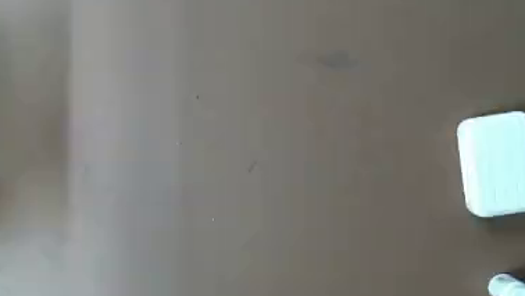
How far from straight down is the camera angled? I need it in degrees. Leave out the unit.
2
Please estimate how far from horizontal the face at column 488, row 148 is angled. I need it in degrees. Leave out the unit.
7
